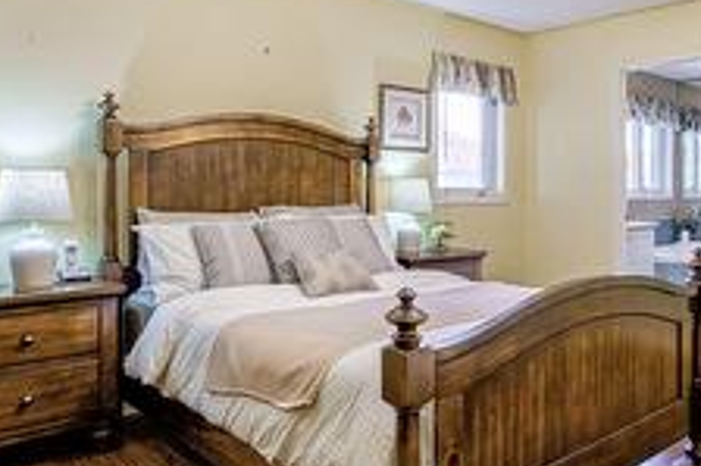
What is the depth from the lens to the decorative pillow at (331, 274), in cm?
313.5
